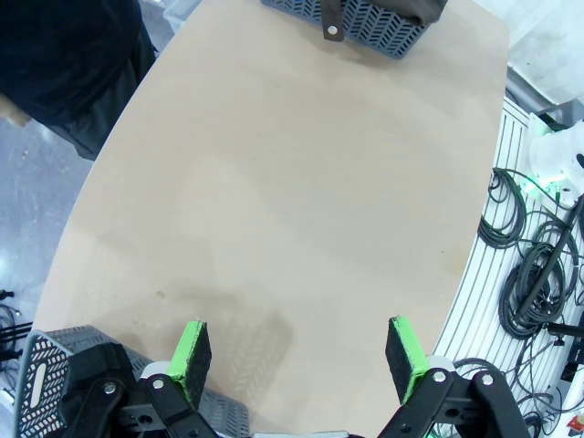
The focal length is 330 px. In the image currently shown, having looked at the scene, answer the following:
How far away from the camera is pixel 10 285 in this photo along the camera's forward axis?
3.873 feet

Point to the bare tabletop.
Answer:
(275, 182)

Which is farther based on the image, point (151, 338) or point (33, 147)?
point (33, 147)

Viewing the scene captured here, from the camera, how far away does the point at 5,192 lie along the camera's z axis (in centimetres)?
123.7

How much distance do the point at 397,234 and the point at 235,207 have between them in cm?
23.8

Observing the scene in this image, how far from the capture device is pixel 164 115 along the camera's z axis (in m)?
0.46

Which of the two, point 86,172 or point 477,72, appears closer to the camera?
point 477,72

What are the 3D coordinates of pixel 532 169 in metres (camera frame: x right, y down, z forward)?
(0.606, -0.129, 0.667)

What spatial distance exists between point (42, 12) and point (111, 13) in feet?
0.53

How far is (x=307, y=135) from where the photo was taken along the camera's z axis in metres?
0.48

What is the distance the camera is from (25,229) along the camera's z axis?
4.018 ft

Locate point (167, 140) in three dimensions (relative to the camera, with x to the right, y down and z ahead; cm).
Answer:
(-18.3, -11.8, 45.8)

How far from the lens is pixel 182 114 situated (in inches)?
18.29

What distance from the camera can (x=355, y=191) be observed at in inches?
18.68

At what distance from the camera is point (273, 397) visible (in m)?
0.43

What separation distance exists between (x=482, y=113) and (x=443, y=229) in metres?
0.24

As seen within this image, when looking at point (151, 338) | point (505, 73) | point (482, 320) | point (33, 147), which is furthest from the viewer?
point (33, 147)

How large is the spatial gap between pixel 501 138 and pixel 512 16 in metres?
1.16
